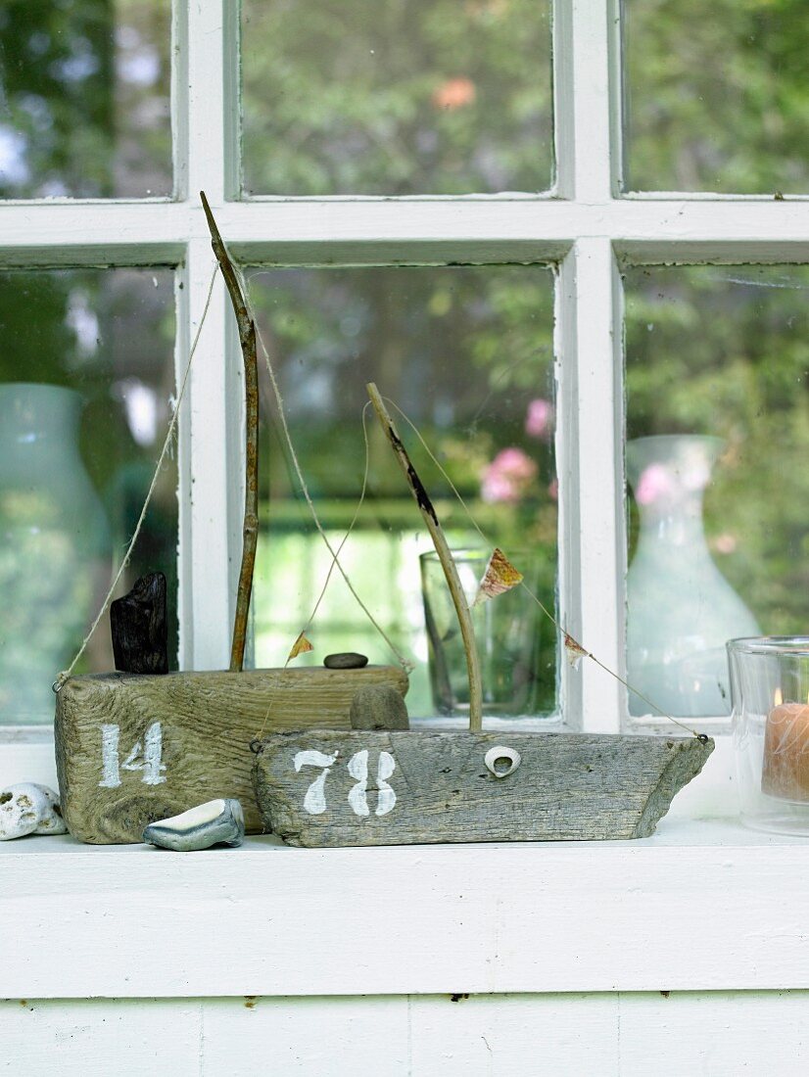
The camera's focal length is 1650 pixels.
Q1. The frosted glass bottle at (679, 585) or the smooth stone at (200, 827) bigger?
A1. The frosted glass bottle.

Q2. Camera distance of the twine rigging string at (149, 497)?
A2. 0.978 meters.

Q3. Please, the length of the wooden boat hull at (466, 788)?
A3. 0.245 meters.

